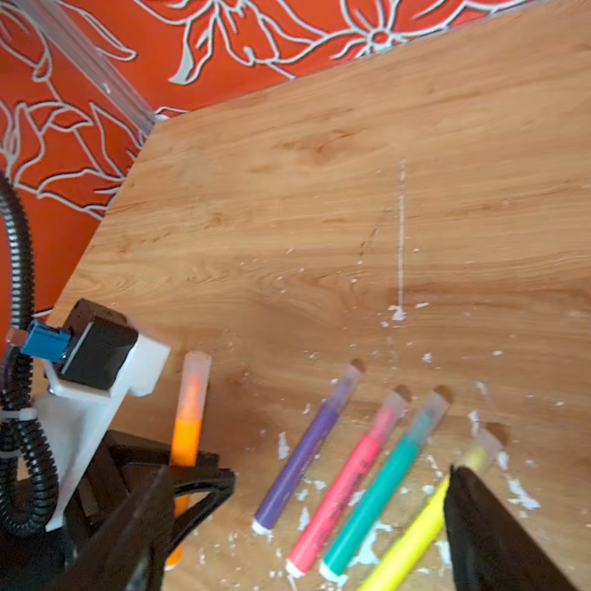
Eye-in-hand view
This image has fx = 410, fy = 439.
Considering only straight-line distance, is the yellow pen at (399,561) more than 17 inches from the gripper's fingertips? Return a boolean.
false
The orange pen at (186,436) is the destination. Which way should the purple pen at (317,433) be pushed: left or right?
left
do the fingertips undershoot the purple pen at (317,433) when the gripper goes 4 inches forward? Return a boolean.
true
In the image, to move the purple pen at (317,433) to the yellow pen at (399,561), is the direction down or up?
down
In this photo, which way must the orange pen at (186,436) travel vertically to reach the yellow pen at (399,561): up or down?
down
